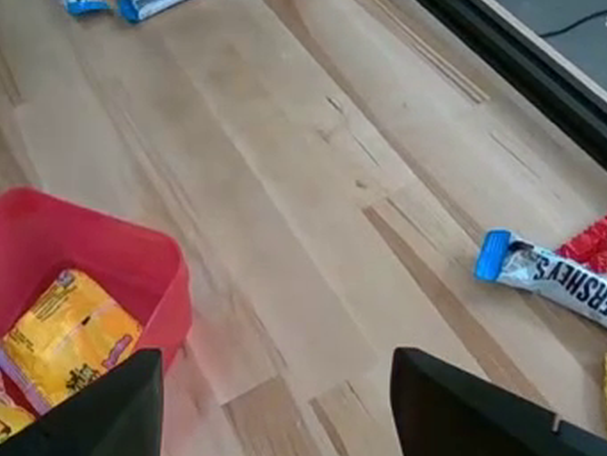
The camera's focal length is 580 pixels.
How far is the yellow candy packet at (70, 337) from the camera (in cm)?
33.3
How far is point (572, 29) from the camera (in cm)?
152.3
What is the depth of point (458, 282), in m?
0.334
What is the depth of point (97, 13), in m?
0.498
